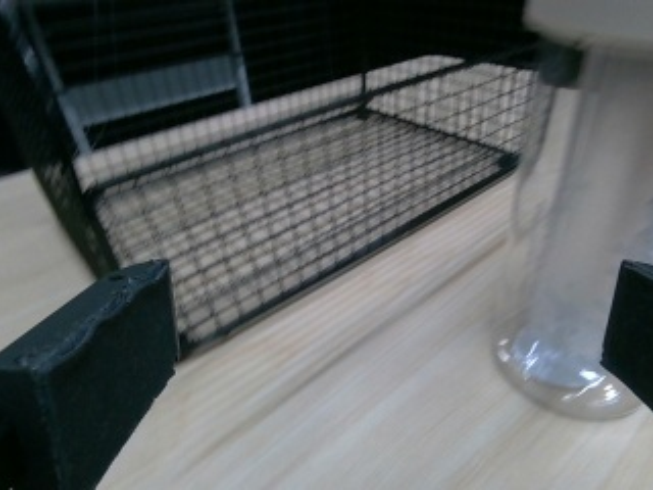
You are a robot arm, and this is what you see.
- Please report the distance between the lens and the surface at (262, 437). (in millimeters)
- 190 mm
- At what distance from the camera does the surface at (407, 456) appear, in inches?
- 6.9 in
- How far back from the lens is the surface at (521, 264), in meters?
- 0.177 m
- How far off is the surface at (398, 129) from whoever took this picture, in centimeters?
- 45.6 cm
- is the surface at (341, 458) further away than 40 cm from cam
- no
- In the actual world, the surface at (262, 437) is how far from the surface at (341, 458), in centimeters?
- 3.6 cm
